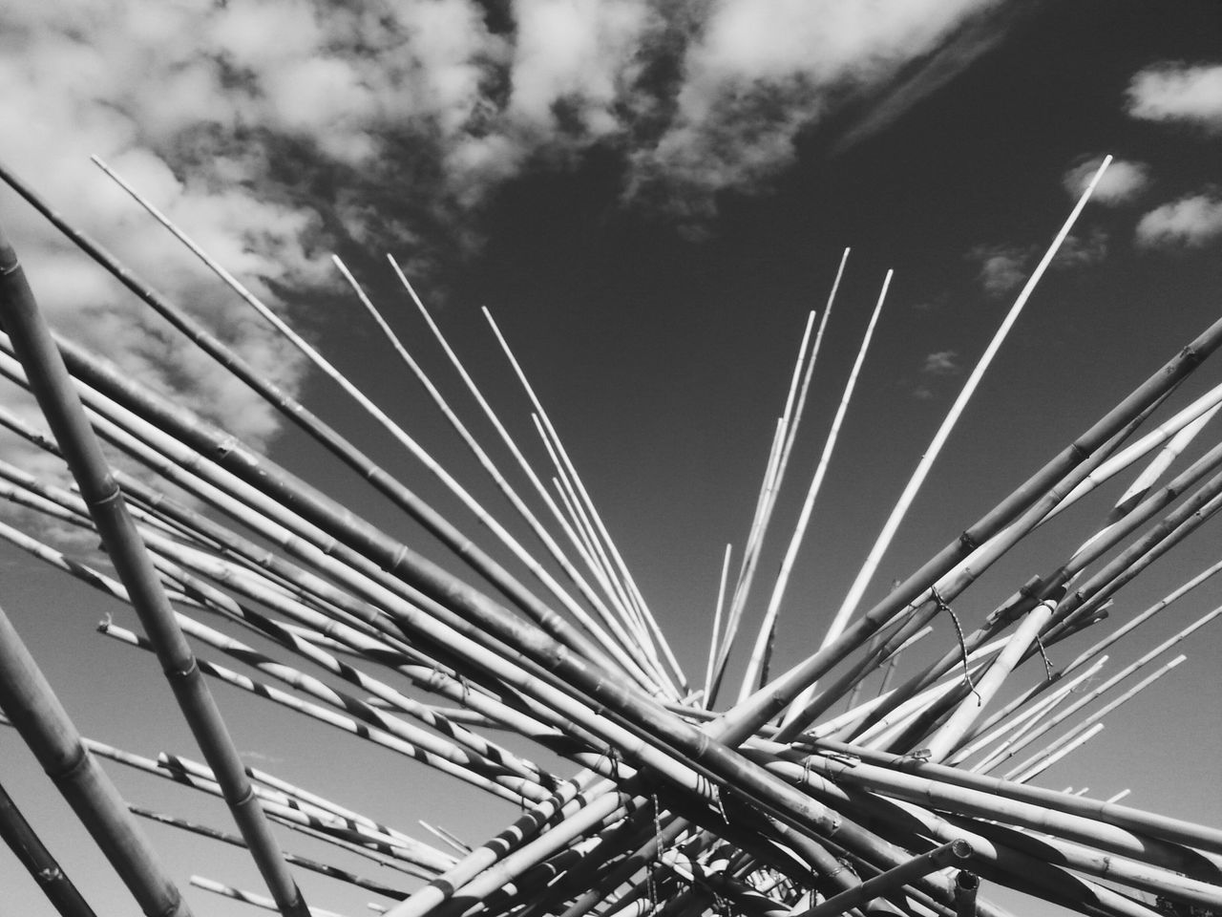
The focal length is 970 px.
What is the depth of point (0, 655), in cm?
166.6
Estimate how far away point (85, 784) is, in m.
1.77
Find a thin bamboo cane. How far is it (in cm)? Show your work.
Location: (488, 615)
Endpoints: (66, 346), (811, 823)
Apparent size = √((811 - 66)² + (823 - 346)²) = 885 px
Physical size ≈ 201.3 cm
Depth = focal length · physical size / apparent size = 970 · 201.3 / 885 = 220.6 cm
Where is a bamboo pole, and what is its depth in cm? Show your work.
Location: (952, 419)
Endpoints: (820, 647), (1106, 159)
Apparent size = √((1106 - 820)² + (647 - 159)²) = 566 px
Physical size ≈ 208.6 cm
Depth = focal length · physical size / apparent size = 970 · 208.6 / 566 = 357.5 cm
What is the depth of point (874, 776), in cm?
267.6
